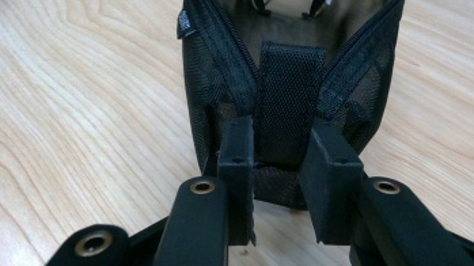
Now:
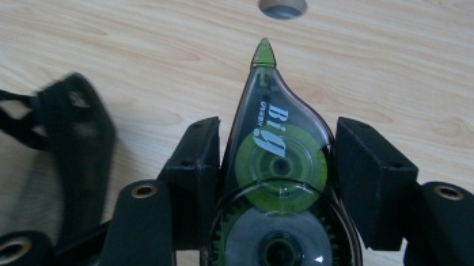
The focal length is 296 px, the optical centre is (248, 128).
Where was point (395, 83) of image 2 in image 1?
out of view
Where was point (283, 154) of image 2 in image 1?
out of view
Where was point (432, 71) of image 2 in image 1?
out of view
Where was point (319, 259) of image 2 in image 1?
out of view
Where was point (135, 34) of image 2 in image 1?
[451, 77]
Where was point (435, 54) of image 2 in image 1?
out of view
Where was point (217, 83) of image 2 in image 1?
out of view
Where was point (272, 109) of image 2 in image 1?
out of view
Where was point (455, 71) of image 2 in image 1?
out of view
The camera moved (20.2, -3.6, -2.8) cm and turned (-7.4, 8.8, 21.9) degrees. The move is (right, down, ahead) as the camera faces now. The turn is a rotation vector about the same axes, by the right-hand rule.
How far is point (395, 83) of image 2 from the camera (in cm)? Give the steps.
In image 1: out of view, so can't triangulate
Estimated depth ≈ 23.9 cm
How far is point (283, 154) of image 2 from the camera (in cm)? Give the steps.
In image 1: out of view, so can't triangulate
Estimated depth ≈ 8.5 cm
